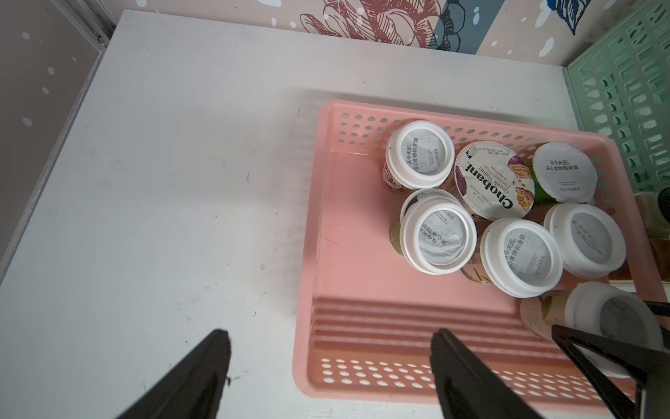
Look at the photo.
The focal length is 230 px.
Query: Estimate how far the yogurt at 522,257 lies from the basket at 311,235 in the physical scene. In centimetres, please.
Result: 20.6 cm
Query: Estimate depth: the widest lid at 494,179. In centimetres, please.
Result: 27.1 cm
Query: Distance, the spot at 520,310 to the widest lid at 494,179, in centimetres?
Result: 15.0 cm
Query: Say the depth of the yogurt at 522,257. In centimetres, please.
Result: 22.8 cm
